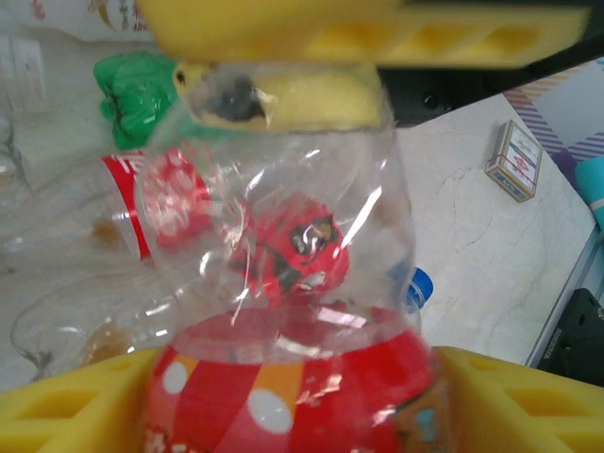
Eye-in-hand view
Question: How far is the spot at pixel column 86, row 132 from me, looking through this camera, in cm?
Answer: 24.7 cm

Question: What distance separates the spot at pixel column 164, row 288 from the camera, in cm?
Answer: 23.7 cm

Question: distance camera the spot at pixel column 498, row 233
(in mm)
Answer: 396 mm

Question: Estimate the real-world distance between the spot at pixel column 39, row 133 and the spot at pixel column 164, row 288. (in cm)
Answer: 12.8 cm

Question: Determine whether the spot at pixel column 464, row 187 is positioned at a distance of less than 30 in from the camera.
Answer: yes

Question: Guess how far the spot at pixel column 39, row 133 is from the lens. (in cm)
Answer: 23.5 cm

